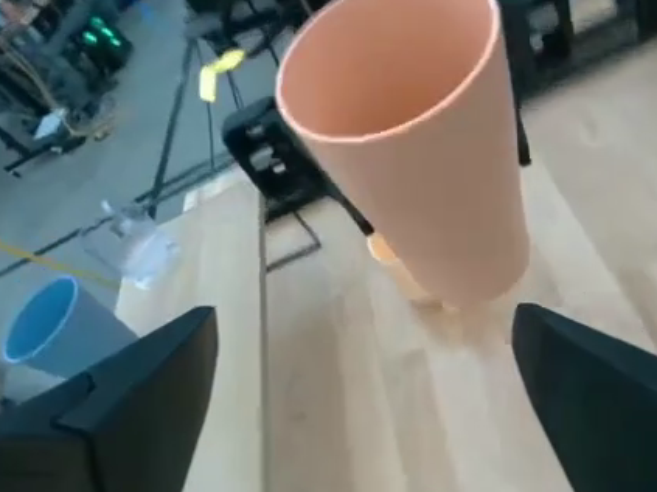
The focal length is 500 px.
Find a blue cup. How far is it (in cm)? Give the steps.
Location: (67, 332)
Endpoints: (35, 367), (99, 302)
Apparent size = √((99 − 35)² + (367 − 302)²) = 91 px
Real size ≈ 7.0 cm
Depth = focal length × real size / apparent size = 500 × 7.0 / 91 = 38.5 cm
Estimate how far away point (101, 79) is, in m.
4.51
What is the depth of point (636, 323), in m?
0.42
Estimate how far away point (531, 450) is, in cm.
40.7
